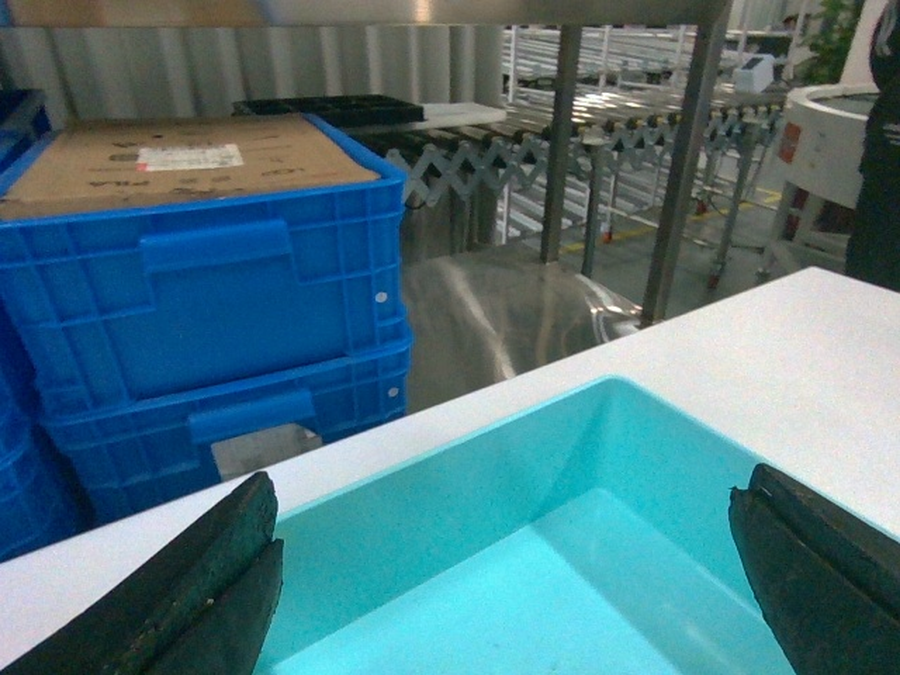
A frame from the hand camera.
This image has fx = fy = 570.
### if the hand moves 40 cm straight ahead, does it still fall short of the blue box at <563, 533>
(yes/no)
no

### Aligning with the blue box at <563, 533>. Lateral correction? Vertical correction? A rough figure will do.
right: 6 cm / down: 25 cm

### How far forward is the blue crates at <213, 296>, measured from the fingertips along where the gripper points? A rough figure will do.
34 cm

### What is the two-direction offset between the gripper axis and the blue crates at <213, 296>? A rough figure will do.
left: 21 cm / down: 12 cm

